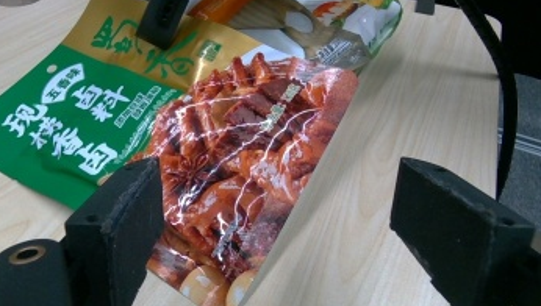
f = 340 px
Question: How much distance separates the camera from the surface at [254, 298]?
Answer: 16.4 cm

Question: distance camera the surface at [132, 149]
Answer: 20.4 cm

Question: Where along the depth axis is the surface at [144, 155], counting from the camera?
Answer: 20.1 cm

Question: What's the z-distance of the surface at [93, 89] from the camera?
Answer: 23.6 cm

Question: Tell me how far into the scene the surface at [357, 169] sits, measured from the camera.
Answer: 22.9 cm

